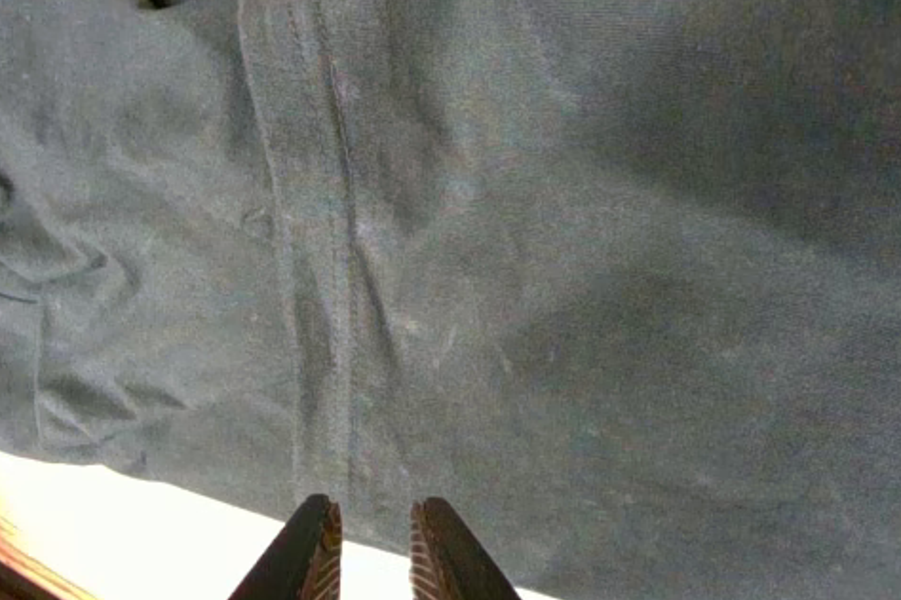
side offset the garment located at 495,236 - Right 34mm.
